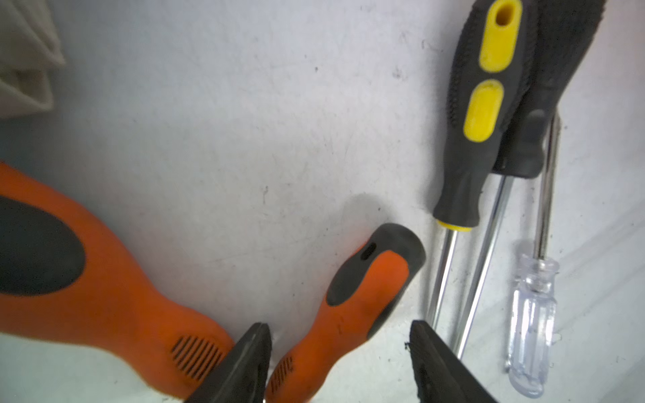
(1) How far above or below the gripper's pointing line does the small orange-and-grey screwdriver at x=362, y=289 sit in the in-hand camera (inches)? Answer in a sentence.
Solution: The vertical component of the small orange-and-grey screwdriver at x=362, y=289's offset from the gripper axis, in the wrist image, is 1 inch up.
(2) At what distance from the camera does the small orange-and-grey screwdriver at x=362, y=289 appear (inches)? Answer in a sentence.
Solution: The picture puts the small orange-and-grey screwdriver at x=362, y=289 at a depth of 3 inches.
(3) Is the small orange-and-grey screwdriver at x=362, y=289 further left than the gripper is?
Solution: No.
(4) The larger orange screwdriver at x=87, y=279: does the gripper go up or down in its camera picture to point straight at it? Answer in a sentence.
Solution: In the gripper's camera frame, the direction toward the larger orange screwdriver at x=87, y=279 is up.
